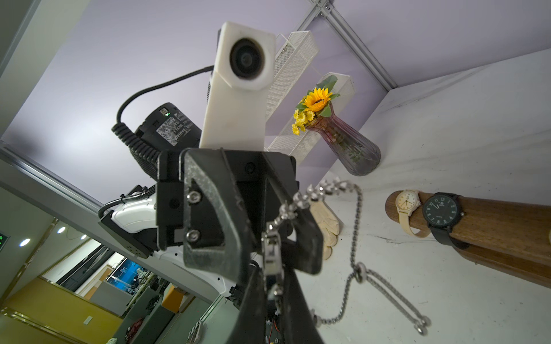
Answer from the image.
real distance the black watch at pixel 441,208 to the brown wooden stand at pixel 491,226	1.8 inches
the cream watch at pixel 407,203 to pixel 333,270 dist	9.4 inches
the cream watch at pixel 407,203 depth value	11.3 inches
lens-to-pixel 77,22 distance	22.2 inches
dist pixel 243,178 to pixel 77,22	31.8 inches
depth to the brown wooden stand at pixel 491,226	8.0 inches
far object pixel 298,323 vs pixel 484,271	Pixel 484,271
shallower of the black watch at pixel 441,208 and pixel 243,178	Pixel 243,178
